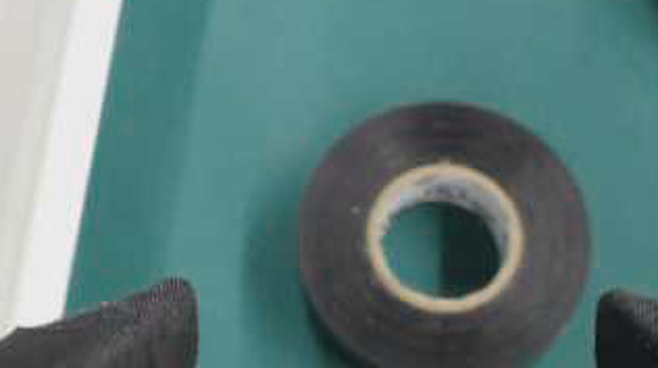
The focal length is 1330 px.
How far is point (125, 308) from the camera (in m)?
0.150
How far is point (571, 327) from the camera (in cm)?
32.6
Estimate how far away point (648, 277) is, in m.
0.331
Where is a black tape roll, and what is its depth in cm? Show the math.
Pixel: (434, 152)
Edge pixels: (300, 245), (588, 245)
Size in pixels = 588 - 300 = 288 px
Actual size ≈ 6.8 cm
Distance from the camera = focal length * actual size / size in pixels = 1330 * 6.8 / 288 = 31.4 cm
